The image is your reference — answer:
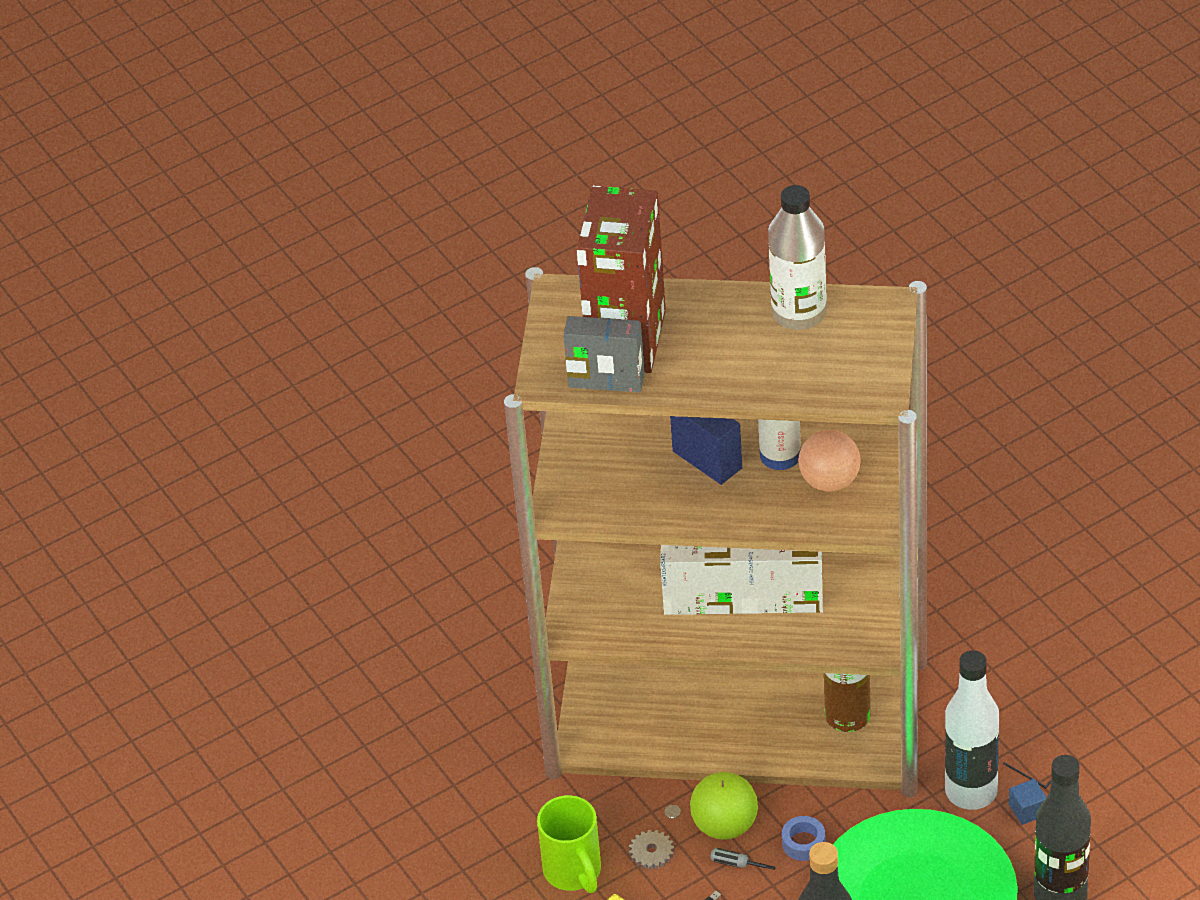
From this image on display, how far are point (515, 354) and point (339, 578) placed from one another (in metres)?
0.42

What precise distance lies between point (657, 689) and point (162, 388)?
2.686 ft

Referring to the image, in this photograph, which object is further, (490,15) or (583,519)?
(490,15)

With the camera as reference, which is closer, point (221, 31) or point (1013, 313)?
point (1013, 313)

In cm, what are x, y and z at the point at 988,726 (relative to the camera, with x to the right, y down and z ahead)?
(43.4, 30.9, 463.0)

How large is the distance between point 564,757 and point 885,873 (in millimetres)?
403

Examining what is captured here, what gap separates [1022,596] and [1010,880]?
1.426 feet

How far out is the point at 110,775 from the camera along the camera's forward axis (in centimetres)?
483.8

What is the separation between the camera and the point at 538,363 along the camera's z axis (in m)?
4.37

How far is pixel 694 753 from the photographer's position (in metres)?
4.79

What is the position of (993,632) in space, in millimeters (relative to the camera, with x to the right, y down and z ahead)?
(465, 216, 4905)

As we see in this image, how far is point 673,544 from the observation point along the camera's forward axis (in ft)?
14.69

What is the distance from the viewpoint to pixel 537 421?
5177 millimetres

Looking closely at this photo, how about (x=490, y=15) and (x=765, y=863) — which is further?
(x=490, y=15)

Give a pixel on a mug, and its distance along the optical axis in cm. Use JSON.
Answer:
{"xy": [569, 843], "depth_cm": 462.2}

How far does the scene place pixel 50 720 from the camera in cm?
489.9

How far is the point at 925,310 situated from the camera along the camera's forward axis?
443.0cm

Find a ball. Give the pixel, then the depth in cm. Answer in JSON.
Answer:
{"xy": [829, 460], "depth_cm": 445.2}

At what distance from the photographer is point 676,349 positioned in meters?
4.37
